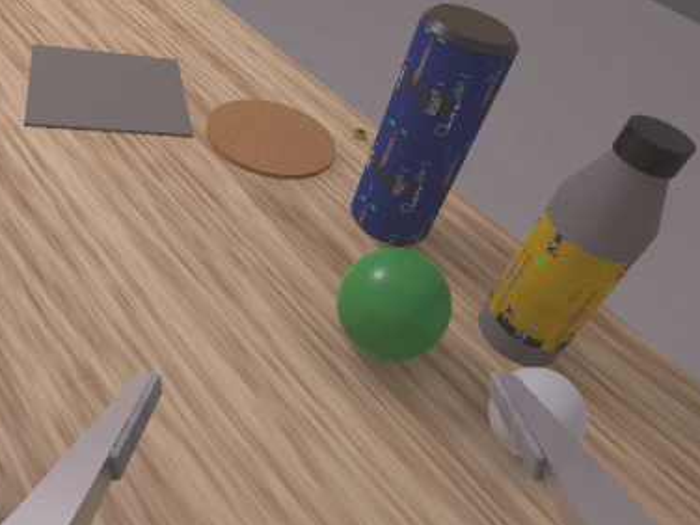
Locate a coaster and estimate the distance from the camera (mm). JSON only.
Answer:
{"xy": [270, 140], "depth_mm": 439}

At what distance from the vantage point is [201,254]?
0.343 m

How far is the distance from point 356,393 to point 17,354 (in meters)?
0.155

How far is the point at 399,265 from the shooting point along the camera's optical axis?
0.295 metres

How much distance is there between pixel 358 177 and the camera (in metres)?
0.443

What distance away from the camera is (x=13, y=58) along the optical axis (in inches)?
16.91

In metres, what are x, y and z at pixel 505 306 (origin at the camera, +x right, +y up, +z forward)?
(0.082, -0.023, 0.344)

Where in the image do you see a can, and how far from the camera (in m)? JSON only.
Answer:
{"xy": [432, 120], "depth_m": 0.337}

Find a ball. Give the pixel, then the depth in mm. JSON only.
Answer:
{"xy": [393, 304], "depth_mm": 288}

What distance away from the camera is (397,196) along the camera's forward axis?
1.215 ft

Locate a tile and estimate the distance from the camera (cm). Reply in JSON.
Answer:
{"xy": [105, 92], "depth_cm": 42.7}

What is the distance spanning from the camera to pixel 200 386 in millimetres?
281

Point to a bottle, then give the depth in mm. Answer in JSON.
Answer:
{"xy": [585, 242], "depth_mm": 300}

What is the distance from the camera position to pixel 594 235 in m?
0.296

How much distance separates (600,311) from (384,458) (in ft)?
0.649

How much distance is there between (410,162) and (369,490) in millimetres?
177

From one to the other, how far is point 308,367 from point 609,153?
0.561 feet

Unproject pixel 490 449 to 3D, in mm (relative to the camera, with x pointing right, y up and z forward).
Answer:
(66, -89, 305)

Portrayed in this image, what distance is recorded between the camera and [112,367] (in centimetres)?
27.4
